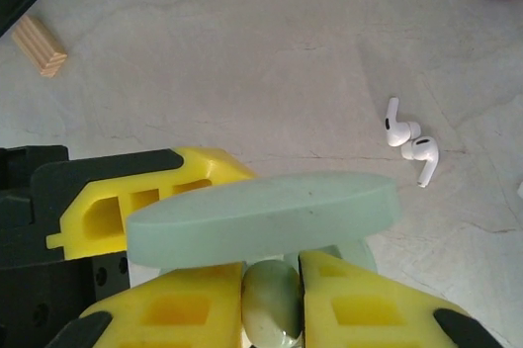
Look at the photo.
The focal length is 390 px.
Operator: Starting from the middle of the photo, should the arm slide left or right to touch the small wooden block at x=34, y=39?
Robot: Left
Operator: To centre the white earbud at x=422, y=149, which direction would be counterproductive to pan, left or right?
Robot: Left
Operator: Sweeping your eyes across from the left edge, would the white earbud at x=422, y=149 be seen after or before the midpoint?
Robot: After
Operator: To bring the camera into contact with one of the white earbud at x=422, y=149 or the small wooden block at x=34, y=39, which needs more travel?
Robot: The small wooden block
